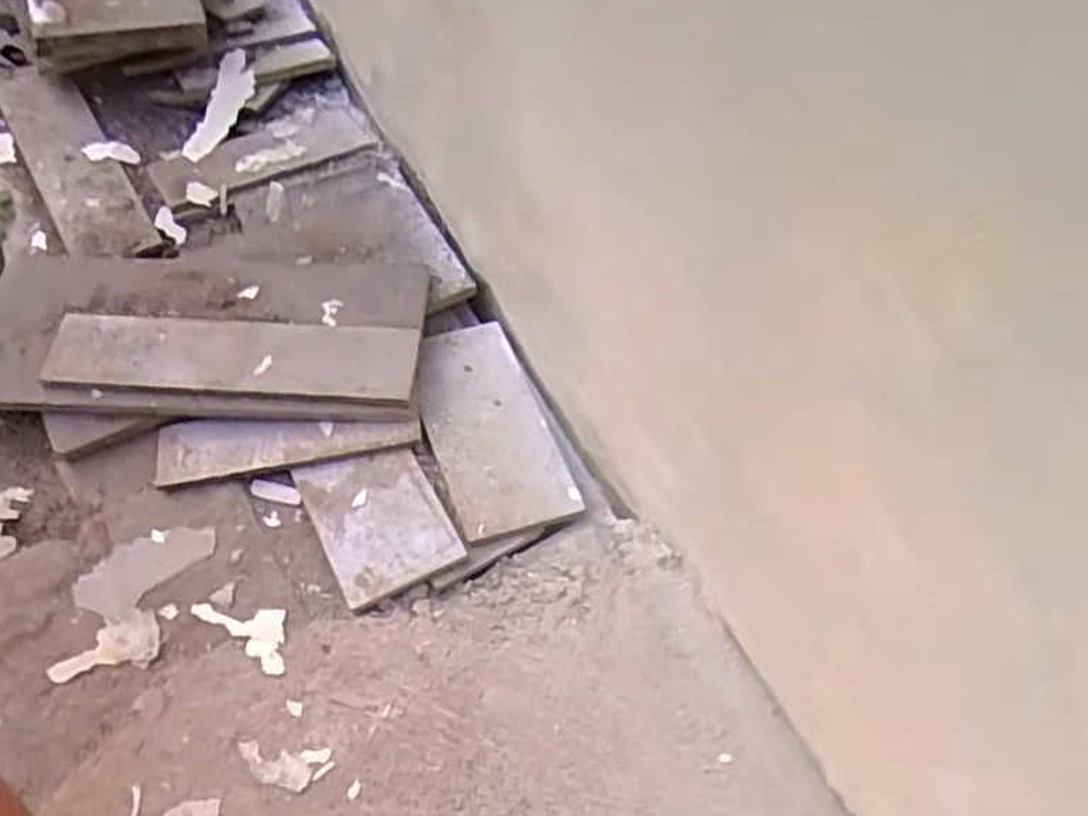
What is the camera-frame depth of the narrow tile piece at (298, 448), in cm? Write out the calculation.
Edge pixels: (155, 465), (419, 423)
Real size parallel to the image plane: about 19.4 cm
Size in pixels = sqrt((419 - 155)^2 + (465 - 423)^2) = 267 px
Focal length: about 880 px
Distance from the camera = focal length * real size / size in pixels = 880 * 19.4 / 267 = 63.9 cm
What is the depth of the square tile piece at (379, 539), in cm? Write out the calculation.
Edge pixels: (337, 460), (398, 594)
Real size parallel to the image plane: about 10.2 cm
Size in pixels = sqrt((398 - 337)^2 + (594 - 460)^2) = 147 px
Distance from the camera = focal length * real size / size in pixels = 880 * 10.2 / 147 = 61.1 cm
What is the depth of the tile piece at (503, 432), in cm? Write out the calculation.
Edge pixels: (457, 329), (528, 530)
Real size parallel to the image plane: about 15.7 cm
Size in pixels = sqrt((528 - 457)^2 + (530 - 329)^2) = 213 px
Distance from the camera = focal length * real size / size in pixels = 880 * 15.7 / 213 = 64.9 cm
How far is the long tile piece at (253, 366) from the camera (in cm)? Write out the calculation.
Edge pixels: (50, 347), (417, 368)
Real size parallel to the image plane: about 27.4 cm
Size in pixels = sqrt((417 - 50)^2 + (368 - 347)^2) = 368 px
Distance from the camera = focal length * real size / size in pixels = 880 * 27.4 / 368 = 65.5 cm
